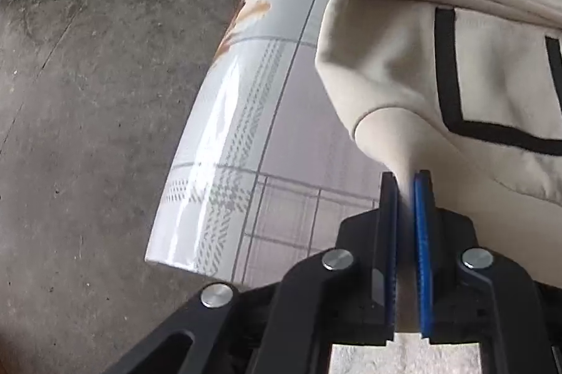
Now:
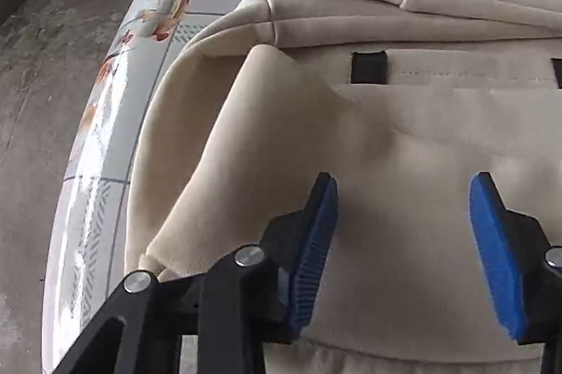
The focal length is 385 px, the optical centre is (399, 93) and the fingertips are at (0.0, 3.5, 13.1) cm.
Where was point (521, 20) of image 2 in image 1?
[531, 10]
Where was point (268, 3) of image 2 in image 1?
out of view
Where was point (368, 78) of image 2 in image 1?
[444, 21]
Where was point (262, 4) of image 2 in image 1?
out of view
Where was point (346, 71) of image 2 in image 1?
[432, 16]
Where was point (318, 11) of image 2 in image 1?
out of view
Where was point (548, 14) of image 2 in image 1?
[549, 9]
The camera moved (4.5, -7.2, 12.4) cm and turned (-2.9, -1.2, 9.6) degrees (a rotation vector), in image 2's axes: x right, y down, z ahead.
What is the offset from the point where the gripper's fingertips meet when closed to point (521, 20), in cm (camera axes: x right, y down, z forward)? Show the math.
Match in image 1: (531, 10)
Lens distortion: too large to triangulate
Estimated depth ≈ 19.4 cm
Right of the camera ≈ 6.5 cm
Down from the camera ≈ -3.9 cm
From the fingertips = (right, down, depth) - fingertips = (6.5, -3.9, 19.4) - (0.0, 3.5, 13.1) = (6.5, -7.4, 6.3) cm
Between the fingers? no
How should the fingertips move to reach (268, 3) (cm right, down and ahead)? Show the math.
Match in image 1: out of view, so can't triangulate
Estimated depth ≈ 16.6 cm
Right of the camera ≈ -6.0 cm
Down from the camera ≈ -4.1 cm
From the fingertips = (right, down, depth) - fingertips = (-6.0, -4.1, 16.6) - (0.0, 3.5, 13.1) = (-6.0, -7.6, 3.5) cm
Between the fingers? no
